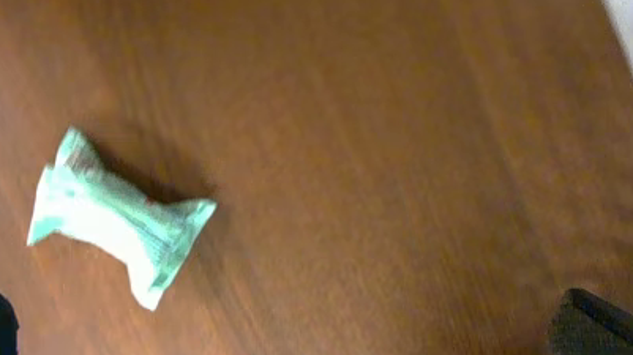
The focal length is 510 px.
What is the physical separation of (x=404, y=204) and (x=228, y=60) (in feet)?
0.609

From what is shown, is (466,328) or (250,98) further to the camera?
(466,328)

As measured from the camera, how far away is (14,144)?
0.369 meters

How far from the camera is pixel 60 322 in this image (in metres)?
0.383

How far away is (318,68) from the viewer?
1.345ft

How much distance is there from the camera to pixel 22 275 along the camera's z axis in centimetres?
37.6

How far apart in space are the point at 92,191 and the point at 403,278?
252 mm

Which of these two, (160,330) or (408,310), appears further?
(408,310)

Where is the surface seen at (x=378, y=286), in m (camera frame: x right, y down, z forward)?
(0.050, 0.089, 0.430)

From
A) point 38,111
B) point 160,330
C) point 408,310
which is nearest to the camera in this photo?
point 38,111

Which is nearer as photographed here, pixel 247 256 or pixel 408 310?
pixel 247 256

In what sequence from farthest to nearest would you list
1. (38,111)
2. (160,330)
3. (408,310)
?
1. (408,310)
2. (160,330)
3. (38,111)

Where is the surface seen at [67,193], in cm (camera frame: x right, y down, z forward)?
(-16.7, 1.0, 33.9)

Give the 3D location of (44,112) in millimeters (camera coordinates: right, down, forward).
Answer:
(-202, -48, 372)

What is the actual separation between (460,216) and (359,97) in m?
0.134

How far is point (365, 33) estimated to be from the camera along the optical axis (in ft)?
1.365

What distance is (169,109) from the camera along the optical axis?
0.389 meters

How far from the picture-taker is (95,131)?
380 millimetres

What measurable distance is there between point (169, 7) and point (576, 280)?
41.8 cm

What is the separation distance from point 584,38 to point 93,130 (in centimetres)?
42.5

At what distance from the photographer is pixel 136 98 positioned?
0.384 meters

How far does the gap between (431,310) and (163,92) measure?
282 mm

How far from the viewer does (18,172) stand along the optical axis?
37.1 centimetres
